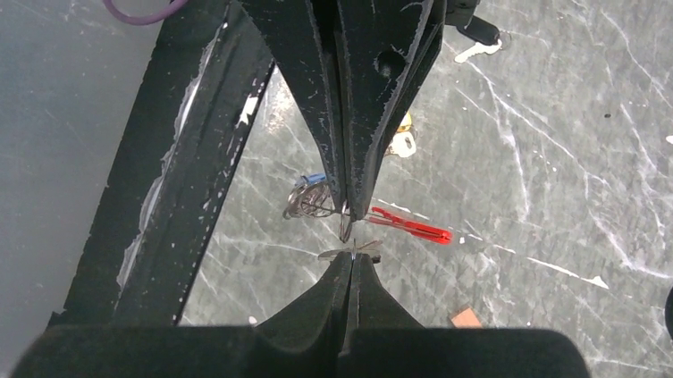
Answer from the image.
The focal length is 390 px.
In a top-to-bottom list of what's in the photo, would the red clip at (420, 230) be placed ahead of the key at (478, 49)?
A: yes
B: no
B
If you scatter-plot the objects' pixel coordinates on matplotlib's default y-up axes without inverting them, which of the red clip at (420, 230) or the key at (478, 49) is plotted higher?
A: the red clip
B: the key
A
